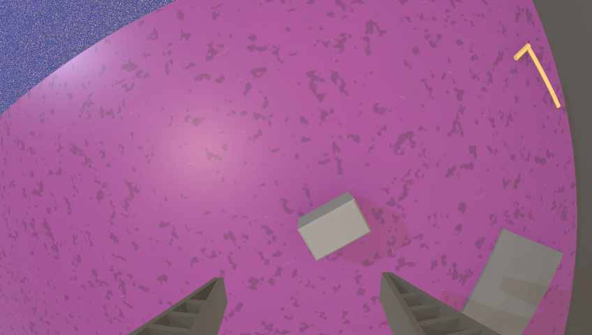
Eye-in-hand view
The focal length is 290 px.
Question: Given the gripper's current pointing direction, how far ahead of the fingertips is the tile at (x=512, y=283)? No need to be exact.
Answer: 9 cm in the pointing direction.

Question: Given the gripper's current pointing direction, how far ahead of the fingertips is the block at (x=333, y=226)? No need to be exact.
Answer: 7 cm in the pointing direction.

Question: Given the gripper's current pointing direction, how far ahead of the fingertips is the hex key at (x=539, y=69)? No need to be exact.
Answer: 10 cm in the pointing direction.

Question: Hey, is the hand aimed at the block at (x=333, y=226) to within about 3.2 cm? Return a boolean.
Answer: True

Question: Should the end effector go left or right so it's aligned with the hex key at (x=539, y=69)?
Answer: For the hex key at (x=539, y=69), it's right.

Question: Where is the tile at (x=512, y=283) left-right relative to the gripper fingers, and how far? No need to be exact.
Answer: Maybe 19 cm to the right.

